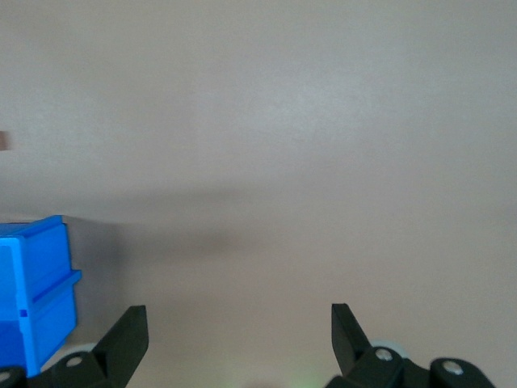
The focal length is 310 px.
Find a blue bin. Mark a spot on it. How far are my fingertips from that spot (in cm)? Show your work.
Where the fingertips would meet: at (239, 309), depth: about 16.4 cm
Blue bin: at (38, 279), depth: about 52.9 cm
Forward = object depth - fingertip depth = 52.9 - 16.4 = 36.5 cm
Right of the fingertips: about -36.8 cm
Down from the fingertips: about 8.4 cm
Straight-line distance = sqrt(forward^2 + right^2 + down^2) = sqrt(36.5^2 + (-36.8)^2 + 8.4^2) = 52.5 cm
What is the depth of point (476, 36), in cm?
56.1
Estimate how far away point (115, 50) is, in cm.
56.4
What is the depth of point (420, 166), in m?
0.601
